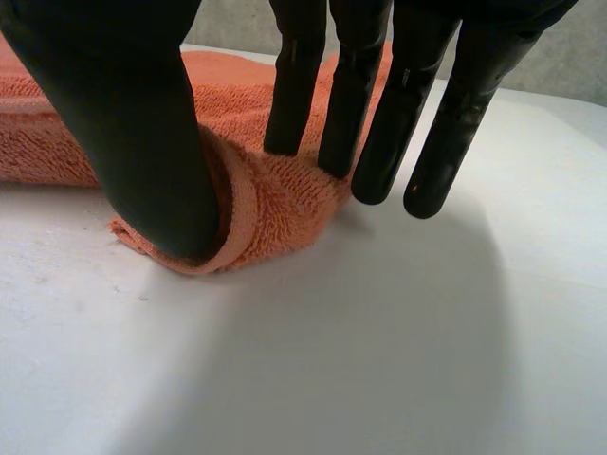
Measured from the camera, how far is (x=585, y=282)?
0.130 m

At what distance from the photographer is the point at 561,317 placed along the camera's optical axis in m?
0.113

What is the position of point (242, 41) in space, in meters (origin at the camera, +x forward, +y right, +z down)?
(0.635, -0.099, -0.313)

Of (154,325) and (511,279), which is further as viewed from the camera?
(511,279)

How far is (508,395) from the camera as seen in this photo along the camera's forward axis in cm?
8.9

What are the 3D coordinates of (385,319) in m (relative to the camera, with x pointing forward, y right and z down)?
(0.105, 0.024, 0.027)

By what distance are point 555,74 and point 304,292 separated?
636 millimetres

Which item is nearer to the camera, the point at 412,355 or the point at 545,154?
the point at 412,355

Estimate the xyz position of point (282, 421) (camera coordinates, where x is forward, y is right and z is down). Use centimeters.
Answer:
(7.8, -0.4, 4.1)

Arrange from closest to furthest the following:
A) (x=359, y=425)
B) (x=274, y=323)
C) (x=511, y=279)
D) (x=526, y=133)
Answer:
1. (x=359, y=425)
2. (x=274, y=323)
3. (x=511, y=279)
4. (x=526, y=133)

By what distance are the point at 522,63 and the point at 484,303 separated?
0.589 meters

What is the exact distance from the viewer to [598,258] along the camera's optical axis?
0.475ft

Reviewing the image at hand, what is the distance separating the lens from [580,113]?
0.441 metres

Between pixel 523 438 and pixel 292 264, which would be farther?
pixel 292 264

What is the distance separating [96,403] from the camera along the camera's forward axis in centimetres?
7.9

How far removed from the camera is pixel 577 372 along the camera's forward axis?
3.78 inches

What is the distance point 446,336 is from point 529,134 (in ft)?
0.909

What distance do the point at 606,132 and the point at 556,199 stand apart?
24.2cm

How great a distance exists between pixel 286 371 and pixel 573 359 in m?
0.077

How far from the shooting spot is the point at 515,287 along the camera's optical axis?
0.123 meters

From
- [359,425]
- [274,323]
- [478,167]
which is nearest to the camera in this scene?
[359,425]

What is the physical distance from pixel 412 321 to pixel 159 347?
0.222ft

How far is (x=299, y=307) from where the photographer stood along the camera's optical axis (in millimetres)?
106
